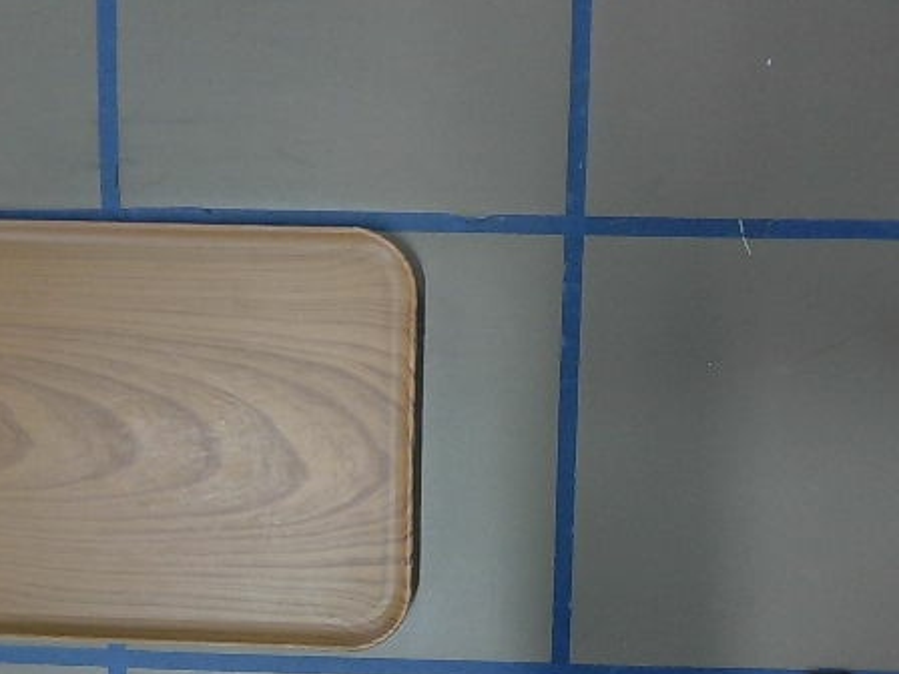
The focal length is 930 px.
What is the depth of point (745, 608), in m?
0.50
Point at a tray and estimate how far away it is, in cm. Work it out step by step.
Pixel: (115, 430)
Edge pixels: (116, 636), (125, 225)
Span in the image = √((125 − 116)² + (636 − 225)²) = 411 px
Actual span ≈ 22.5 cm
Depth = focal length × actual span ÷ span in the image = 930 × 22.5 ÷ 411 = 50.9 cm
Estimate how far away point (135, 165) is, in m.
0.49
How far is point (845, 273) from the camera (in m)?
0.48
